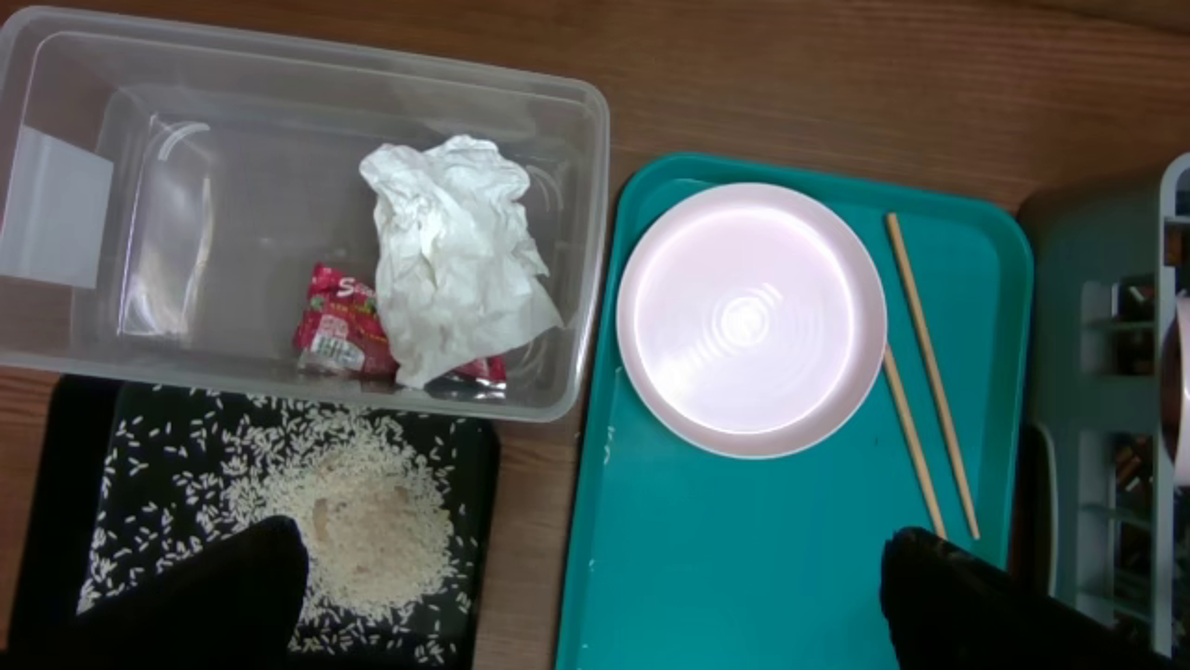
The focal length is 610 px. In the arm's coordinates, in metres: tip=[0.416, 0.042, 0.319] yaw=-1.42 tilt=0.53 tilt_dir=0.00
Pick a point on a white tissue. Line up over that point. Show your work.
White tissue: pixel (465, 306)
Spot straight below the gripper: (553, 418)
Gap right in the picture ≈ -0.056 m
Gap up in the picture ≈ 0.071 m
Picture right, in the arm's axes = (cos(yaw), sin(yaw)) = (cos(-1.42), sin(-1.42)) = (0.150, -0.989)
Picture up, in the arm's axes = (-sin(yaw), cos(yaw)) = (0.989, 0.150)
Move = gap right × picture right + gap up × picture up = -0.056 × (0.150, -0.989) + 0.071 × (0.989, 0.150) = (0.062, 0.066) m
Target = tip + move = (0.416, 0.042) + (0.062, 0.066) = (0.478, 0.108) m
Length of the move = √(0.062² + 0.066²) = 0.091 m
Lined up already (within 0.02 m)? 0.091 ≥ 0.02, so no
